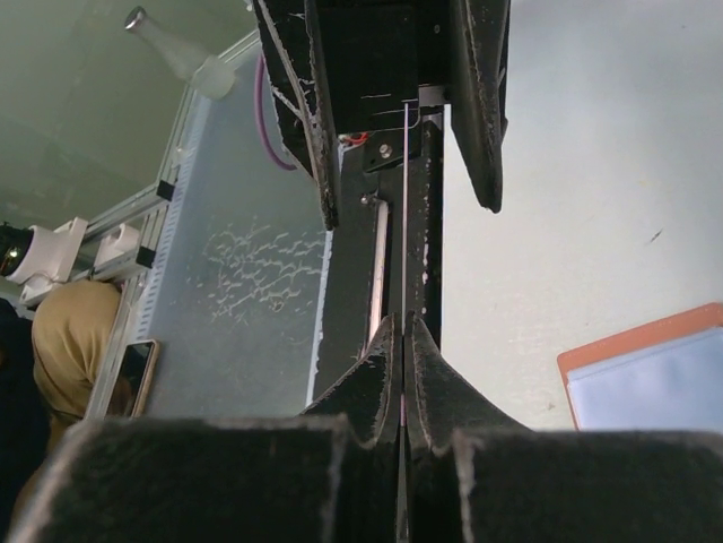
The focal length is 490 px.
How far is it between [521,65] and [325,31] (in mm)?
321

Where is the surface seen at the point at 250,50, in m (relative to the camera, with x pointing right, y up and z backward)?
(-0.191, 0.384, -0.865)

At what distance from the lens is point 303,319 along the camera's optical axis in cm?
50.1

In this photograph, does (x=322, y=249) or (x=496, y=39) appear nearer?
(x=496, y=39)

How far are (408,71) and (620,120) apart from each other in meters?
0.241

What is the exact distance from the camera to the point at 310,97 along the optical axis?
0.155m

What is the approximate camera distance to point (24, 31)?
1.220m

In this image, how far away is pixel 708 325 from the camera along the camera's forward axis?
0.877 ft

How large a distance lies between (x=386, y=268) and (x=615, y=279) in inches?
8.06

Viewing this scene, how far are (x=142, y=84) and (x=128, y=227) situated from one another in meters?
0.674

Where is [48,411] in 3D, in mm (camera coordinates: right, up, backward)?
(-559, -250, -923)

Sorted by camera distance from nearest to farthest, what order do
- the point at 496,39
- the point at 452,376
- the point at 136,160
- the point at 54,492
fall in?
the point at 54,492 < the point at 452,376 < the point at 496,39 < the point at 136,160

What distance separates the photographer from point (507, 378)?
0.341 m

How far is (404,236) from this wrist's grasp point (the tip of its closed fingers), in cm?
30.6

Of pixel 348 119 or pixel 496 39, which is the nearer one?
pixel 496 39

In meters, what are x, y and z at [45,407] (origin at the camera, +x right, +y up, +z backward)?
(-0.562, -0.244, -0.922)

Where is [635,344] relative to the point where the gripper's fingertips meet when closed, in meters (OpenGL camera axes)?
(0.159, -0.029, -0.141)

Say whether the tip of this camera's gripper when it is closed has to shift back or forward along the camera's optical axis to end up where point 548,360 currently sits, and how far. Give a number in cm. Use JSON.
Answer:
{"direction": "forward", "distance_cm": 17.7}

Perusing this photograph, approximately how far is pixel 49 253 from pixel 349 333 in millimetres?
746

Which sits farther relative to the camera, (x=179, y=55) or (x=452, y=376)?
(x=179, y=55)

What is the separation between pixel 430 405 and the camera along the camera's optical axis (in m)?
0.081

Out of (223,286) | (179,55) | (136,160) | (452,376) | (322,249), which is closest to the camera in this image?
(452,376)

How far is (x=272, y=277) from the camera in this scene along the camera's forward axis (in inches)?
22.19

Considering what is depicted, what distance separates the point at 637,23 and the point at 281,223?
0.413m

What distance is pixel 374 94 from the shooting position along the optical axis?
0.206 meters

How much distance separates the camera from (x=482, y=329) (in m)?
0.369

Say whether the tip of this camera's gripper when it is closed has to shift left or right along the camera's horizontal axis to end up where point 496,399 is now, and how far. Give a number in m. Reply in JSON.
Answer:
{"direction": "right", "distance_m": 0.084}
